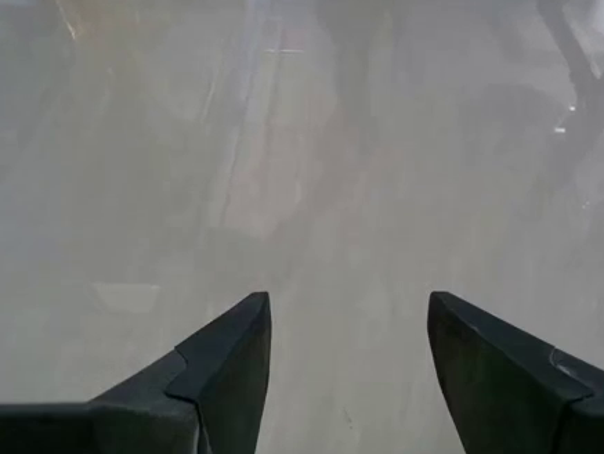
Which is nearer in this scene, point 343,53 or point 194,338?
point 194,338

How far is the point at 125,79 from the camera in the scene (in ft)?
0.913

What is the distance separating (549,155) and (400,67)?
106 mm

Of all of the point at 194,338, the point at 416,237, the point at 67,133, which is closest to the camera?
the point at 194,338

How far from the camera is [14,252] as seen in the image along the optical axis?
0.664ft

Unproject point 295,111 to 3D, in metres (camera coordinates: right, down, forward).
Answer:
(-0.004, -0.067, 0.261)

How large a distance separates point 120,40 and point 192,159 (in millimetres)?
128

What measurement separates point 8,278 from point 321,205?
0.143 metres

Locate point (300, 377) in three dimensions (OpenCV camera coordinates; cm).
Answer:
(0.0, 5.7, 16.9)

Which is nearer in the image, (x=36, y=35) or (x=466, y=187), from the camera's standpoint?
(x=466, y=187)

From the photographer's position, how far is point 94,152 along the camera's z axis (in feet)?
0.788

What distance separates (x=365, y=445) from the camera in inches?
6.11

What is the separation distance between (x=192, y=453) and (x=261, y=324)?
3.5 cm

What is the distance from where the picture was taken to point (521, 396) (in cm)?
6.6

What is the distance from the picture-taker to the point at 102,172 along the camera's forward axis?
232 millimetres

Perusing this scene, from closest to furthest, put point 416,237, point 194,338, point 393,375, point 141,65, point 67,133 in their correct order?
point 194,338
point 393,375
point 416,237
point 67,133
point 141,65

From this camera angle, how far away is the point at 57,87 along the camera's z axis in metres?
0.273

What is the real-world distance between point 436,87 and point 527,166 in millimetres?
76

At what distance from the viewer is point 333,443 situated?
0.155 metres

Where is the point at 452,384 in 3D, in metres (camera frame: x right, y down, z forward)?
(0.031, 0.032, 0.091)

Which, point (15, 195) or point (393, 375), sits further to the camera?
point (15, 195)

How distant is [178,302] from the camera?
0.617 ft
